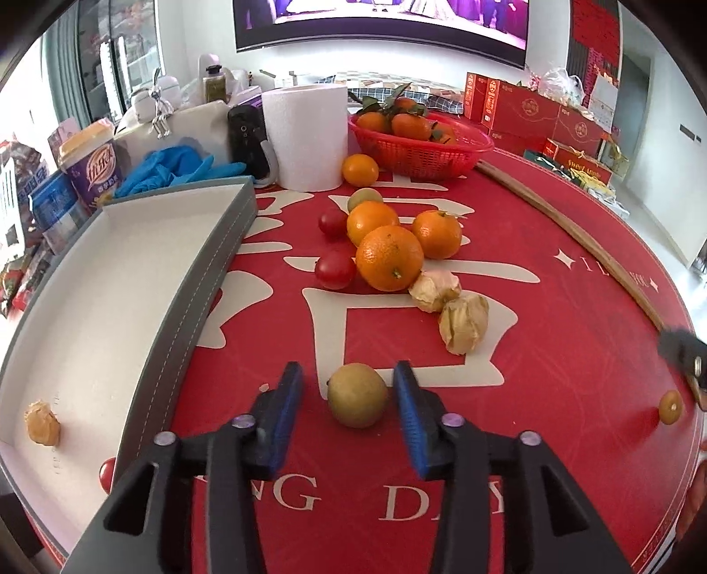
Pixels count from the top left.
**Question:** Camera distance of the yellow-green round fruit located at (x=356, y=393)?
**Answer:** The camera is 10.3 cm from the yellow-green round fruit located at (x=356, y=393).

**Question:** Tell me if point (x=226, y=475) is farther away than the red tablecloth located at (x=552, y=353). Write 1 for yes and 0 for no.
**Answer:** 0

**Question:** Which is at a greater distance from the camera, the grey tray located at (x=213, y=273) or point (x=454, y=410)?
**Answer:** The grey tray located at (x=213, y=273), it's more distant.

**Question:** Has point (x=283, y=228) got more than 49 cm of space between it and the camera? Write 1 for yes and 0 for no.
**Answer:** 0

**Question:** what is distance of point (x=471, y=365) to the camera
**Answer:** Point (x=471, y=365) sits about 13.0 cm away.

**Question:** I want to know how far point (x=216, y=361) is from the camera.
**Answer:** 13.4 cm or so.

